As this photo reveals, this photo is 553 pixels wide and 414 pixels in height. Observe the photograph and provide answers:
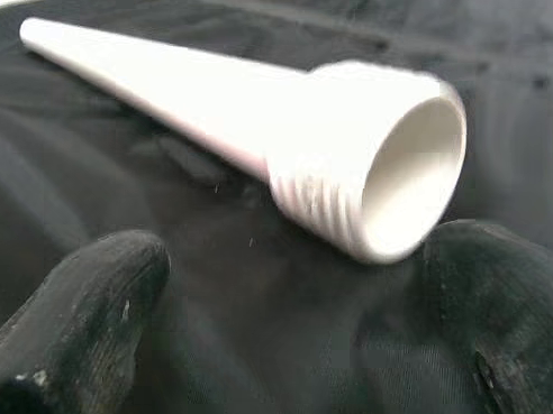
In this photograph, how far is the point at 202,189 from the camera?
15.5 cm

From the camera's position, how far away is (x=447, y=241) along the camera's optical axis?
0.090 meters

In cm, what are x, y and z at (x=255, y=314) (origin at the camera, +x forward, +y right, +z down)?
(10.9, -0.5, 2.6)

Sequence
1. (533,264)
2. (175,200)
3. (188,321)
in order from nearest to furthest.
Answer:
(533,264) → (188,321) → (175,200)

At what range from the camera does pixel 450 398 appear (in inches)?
3.59

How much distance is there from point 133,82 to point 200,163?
4.5 centimetres

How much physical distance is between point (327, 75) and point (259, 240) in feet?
0.163

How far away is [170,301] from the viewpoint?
0.361 feet

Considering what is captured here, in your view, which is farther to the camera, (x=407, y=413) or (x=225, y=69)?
(x=225, y=69)

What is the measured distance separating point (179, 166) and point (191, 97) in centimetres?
2.9

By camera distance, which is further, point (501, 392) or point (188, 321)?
point (188, 321)

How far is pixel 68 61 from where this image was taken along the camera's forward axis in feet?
0.713

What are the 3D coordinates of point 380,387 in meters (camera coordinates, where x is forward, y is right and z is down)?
(0.095, 0.021, 0.037)

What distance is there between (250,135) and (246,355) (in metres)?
0.057

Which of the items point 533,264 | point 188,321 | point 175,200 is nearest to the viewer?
point 533,264

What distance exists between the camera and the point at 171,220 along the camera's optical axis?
14.1 centimetres

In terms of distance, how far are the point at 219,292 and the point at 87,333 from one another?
0.052 m

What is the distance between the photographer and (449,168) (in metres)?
0.115

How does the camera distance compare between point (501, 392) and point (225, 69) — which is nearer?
point (501, 392)

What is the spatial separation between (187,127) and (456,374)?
0.345ft

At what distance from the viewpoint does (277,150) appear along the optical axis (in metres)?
0.111

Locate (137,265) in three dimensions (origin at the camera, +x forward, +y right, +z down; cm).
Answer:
(8.2, -2.5, 1.1)

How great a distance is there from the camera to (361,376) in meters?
0.097
